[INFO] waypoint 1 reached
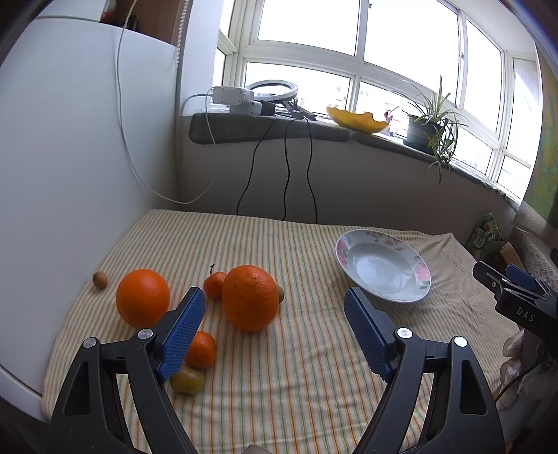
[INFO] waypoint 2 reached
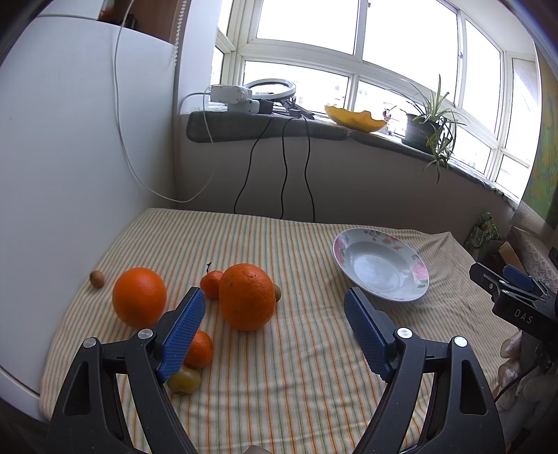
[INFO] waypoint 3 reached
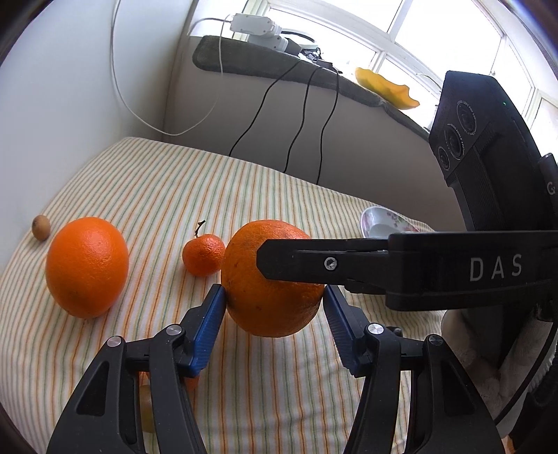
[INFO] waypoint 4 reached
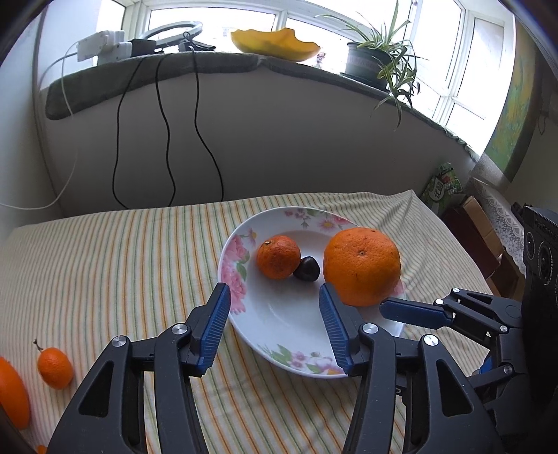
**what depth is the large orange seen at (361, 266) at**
6.2 in

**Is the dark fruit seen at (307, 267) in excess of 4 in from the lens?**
yep

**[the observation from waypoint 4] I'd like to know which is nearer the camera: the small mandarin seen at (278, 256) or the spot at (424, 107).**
the small mandarin seen at (278, 256)

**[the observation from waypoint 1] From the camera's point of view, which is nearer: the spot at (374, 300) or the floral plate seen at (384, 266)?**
the spot at (374, 300)

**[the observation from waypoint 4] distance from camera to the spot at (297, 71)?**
12.2 in

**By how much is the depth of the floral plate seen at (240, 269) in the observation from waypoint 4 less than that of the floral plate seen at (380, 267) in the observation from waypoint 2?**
6.1 in

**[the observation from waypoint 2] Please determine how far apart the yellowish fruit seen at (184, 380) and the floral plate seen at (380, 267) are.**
13.0 in

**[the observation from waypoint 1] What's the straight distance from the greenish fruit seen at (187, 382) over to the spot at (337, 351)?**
6.4 in

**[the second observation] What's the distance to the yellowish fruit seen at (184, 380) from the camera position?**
5.6 in

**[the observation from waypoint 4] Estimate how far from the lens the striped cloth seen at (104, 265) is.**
6.5 in

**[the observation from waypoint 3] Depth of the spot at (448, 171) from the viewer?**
4.1 in

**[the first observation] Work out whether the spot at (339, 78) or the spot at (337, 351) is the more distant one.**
the spot at (339, 78)

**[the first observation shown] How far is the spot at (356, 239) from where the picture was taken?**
14.5 in

